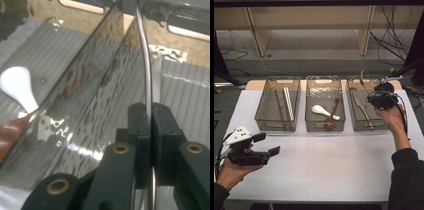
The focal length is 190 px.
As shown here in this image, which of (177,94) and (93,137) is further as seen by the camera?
(177,94)

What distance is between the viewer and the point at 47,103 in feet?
0.586

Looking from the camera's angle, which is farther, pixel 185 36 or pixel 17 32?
pixel 17 32

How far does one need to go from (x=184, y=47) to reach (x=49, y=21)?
236mm

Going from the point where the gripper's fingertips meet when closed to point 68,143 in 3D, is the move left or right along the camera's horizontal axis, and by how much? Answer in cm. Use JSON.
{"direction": "left", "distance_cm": 5.2}

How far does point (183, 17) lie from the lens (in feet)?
0.788

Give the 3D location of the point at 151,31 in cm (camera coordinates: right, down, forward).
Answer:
(7.0, -11.0, 27.5)

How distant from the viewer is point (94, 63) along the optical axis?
0.792 ft

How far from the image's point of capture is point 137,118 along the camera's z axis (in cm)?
8.8

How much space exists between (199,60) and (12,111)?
270 mm

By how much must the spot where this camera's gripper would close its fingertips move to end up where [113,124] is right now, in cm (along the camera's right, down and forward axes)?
(-1.3, 1.8, 12.7)

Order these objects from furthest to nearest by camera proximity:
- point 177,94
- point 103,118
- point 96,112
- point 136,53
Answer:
1. point 136,53
2. point 177,94
3. point 103,118
4. point 96,112

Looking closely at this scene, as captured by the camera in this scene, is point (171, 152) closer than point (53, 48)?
Yes

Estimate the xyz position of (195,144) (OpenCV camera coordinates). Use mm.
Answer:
(34, 15, 68)

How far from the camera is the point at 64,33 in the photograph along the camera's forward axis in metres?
0.330

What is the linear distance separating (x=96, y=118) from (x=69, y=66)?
0.058 m

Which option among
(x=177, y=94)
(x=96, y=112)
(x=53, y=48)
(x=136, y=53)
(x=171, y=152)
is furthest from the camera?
(x=53, y=48)

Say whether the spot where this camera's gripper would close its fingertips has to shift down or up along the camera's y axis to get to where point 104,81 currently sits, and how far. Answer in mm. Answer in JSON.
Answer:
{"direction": "up", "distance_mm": 29}

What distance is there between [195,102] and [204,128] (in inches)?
1.43

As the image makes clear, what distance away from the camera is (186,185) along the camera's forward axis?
0.063 meters

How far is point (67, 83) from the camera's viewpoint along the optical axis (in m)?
0.199

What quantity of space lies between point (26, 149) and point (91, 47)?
12.4 cm

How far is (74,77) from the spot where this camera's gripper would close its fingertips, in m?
0.116

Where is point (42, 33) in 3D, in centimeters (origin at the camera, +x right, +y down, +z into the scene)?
(-10.3, -12.0, 33.5)

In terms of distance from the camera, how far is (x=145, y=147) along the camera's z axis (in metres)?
0.076

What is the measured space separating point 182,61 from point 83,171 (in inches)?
8.05

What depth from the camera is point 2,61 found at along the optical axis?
0.306 metres
